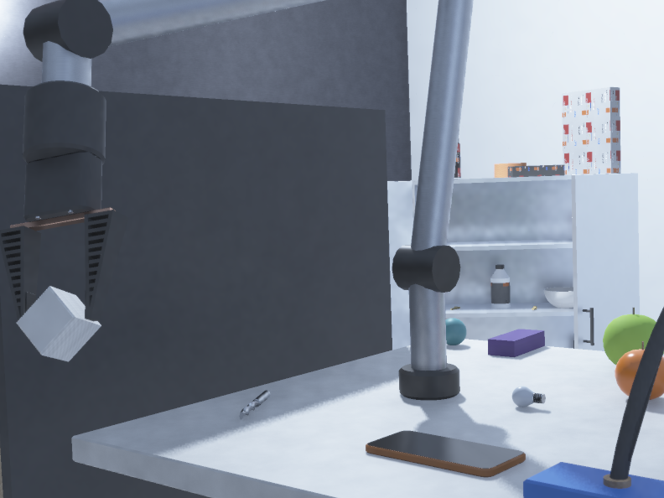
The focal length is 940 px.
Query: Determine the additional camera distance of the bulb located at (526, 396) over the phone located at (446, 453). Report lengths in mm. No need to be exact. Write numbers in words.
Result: One hundred ninety-five millimetres
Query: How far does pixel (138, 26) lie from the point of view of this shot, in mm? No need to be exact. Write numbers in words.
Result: Nine hundred thirty-two millimetres
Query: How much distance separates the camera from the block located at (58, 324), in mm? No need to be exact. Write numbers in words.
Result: Eight hundred millimetres
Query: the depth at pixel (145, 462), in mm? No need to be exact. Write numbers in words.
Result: Nine hundred eighty-five millimetres
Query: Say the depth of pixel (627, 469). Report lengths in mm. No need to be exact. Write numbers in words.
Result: Seven hundred seven millimetres
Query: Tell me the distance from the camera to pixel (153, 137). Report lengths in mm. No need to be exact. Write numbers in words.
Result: One thousand two hundred ninety-five millimetres
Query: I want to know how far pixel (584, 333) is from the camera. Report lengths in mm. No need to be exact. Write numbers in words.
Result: Two thousand eight hundred sixty-three millimetres
